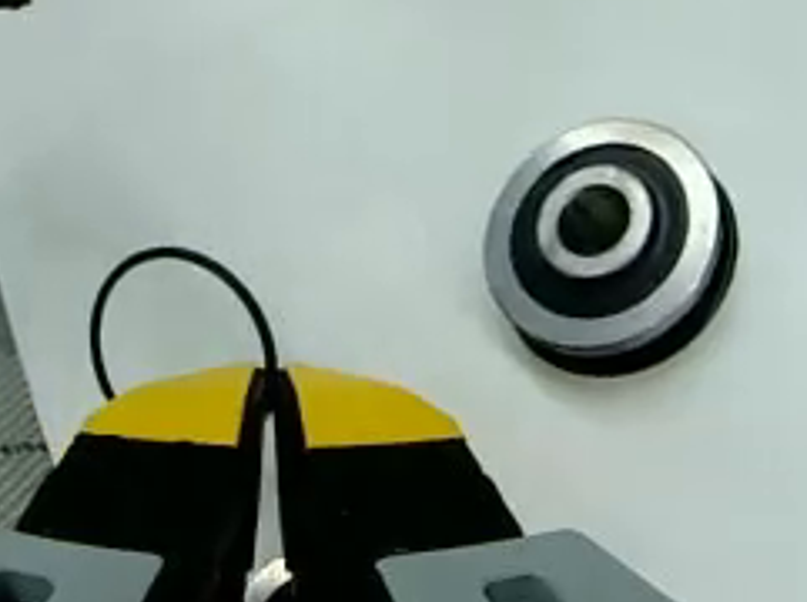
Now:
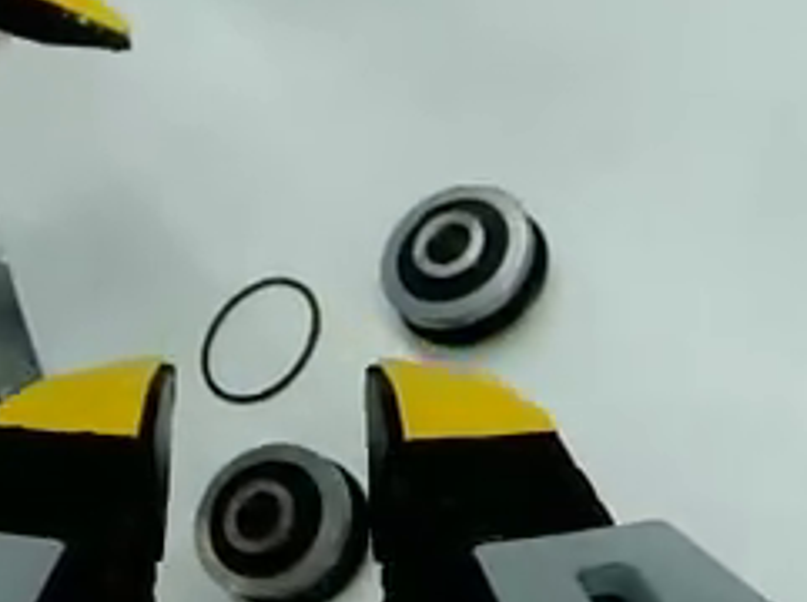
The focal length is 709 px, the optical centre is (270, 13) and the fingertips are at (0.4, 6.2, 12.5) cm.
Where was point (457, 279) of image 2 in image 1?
[612, 280]
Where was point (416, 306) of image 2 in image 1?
[545, 320]
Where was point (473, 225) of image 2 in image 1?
[631, 189]
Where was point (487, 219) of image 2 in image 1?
[651, 177]
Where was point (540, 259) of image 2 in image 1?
[727, 238]
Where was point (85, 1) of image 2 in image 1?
out of view
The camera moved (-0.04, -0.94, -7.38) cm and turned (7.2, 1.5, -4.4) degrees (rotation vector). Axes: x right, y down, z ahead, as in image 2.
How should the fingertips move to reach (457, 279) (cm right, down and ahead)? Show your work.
In image 1: (612, 280)
Lens distortion: large, but it has little effect on this depth
Without the rotation = (612, 280) rotated by (-7.2, -1.5, 4.4) degrees = (583, 410)
Shift in y = 410 − 279 = 131 px
Pixels from centre = 410 − 13 = 397 px
Depth = (focal length × move down − pixels from centre × move ahead) / shift = (709 × (-0.94) − 397 × (-7.38)) / 131 = (-666.46 − (-2929.86)) / 131 = 2263.4 / 131 = 17.3 cm
Right of the camera ≈ 4.9 cm
Down from the camera ≈ 7.0 cm
Offset = (right, down, depth) − fingertips = (4.9, 7.0, 17.3) − (0.4, 6.2, 12.5) = (4.5, 0.8, 4.8) cm
Between the fingers? no
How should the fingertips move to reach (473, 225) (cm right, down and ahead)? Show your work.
In image 1: (631, 189)
Lens distortion: too large to triangulate
Depth ≈ 17.0 cm
Right of the camera ≈ 5.2 cm
Down from the camera ≈ 5.4 cm
Offset = (right, down, depth) − fingertips = (5.2, 5.4, 17.0) − (0.4, 6.2, 12.5) = (4.8, -0.8, 4.5) cm
Between the fingers? no
